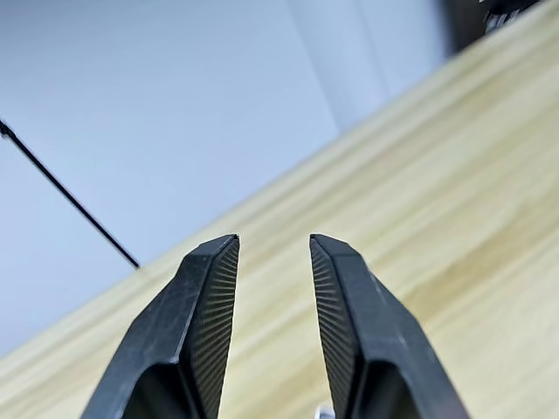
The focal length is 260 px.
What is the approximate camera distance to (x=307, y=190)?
596 millimetres

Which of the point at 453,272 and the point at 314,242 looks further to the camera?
the point at 453,272

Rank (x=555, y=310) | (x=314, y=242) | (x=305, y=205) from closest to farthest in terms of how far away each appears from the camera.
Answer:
1. (x=314, y=242)
2. (x=555, y=310)
3. (x=305, y=205)

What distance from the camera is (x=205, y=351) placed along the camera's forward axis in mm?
62

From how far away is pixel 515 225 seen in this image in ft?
0.843

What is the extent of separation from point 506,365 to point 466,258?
0.105 m

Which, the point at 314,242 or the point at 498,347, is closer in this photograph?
the point at 314,242

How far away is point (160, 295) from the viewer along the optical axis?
2.51 inches

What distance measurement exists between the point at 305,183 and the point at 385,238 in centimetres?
33.3

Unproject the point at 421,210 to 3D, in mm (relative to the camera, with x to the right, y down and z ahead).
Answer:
(183, -18, 343)

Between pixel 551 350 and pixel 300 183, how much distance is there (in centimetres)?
53.2

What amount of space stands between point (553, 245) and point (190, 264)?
0.299 metres

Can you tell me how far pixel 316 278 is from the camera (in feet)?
0.301

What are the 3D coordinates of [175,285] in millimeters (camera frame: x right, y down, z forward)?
(-26, 15, 66)

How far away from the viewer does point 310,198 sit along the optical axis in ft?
1.823

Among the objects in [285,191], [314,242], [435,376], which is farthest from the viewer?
[285,191]

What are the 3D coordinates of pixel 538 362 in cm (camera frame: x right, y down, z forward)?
(16.8, 9.0, 16.8)

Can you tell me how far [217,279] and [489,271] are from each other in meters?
0.261

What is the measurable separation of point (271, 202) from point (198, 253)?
57.8 cm

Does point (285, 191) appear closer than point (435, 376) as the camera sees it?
No

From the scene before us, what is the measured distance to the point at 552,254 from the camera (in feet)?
0.716

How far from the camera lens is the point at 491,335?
19.6 centimetres

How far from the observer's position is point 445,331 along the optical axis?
21.4cm
